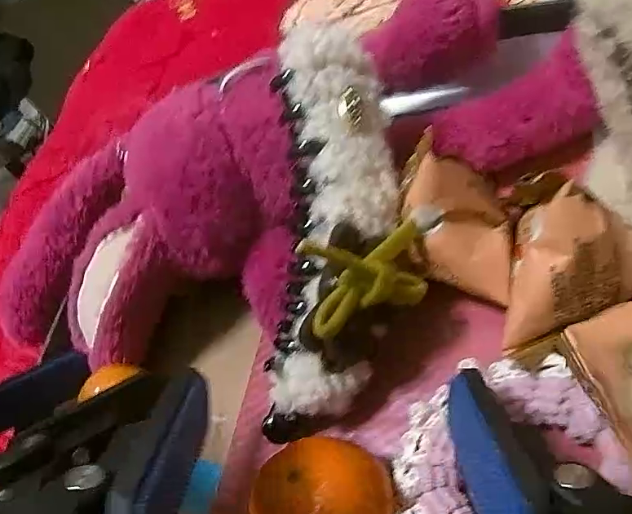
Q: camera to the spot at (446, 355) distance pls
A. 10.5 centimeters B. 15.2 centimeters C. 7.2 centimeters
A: B
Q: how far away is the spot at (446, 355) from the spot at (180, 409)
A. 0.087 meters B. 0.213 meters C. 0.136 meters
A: A
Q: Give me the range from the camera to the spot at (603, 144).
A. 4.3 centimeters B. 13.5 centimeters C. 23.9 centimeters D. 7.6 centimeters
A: B
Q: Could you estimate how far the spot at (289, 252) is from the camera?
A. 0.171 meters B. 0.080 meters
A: A
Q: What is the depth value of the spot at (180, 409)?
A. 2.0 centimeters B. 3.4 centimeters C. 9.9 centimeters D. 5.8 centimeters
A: C
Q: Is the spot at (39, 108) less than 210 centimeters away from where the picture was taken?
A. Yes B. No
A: A
